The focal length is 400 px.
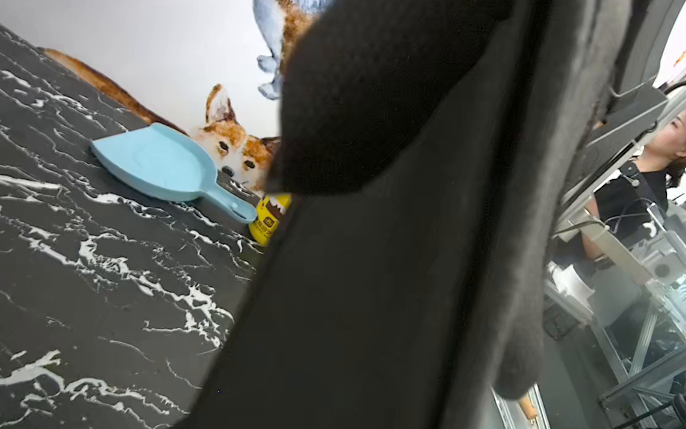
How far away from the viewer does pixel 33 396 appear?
13.61 inches

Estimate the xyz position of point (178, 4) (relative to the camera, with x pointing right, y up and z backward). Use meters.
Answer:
(-0.224, 0.273, -0.649)

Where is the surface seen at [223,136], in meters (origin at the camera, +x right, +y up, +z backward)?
(-0.189, 0.115, -0.725)

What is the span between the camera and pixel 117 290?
0.449m

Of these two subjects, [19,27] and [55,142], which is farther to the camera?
[19,27]

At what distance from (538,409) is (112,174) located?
0.838 metres

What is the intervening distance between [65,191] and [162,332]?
0.187 meters

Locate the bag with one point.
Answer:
[342, 346]

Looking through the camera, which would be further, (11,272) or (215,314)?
(215,314)

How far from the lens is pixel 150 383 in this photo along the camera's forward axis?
398 mm

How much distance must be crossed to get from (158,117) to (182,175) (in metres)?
0.161

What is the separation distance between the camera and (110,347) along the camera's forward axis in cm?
40.3

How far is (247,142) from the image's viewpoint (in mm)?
723

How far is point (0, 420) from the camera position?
0.325 m

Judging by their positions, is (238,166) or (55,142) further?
(238,166)

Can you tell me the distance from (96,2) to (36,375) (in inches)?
20.18

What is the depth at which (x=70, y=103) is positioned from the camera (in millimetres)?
606

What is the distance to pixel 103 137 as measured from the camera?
59.6cm
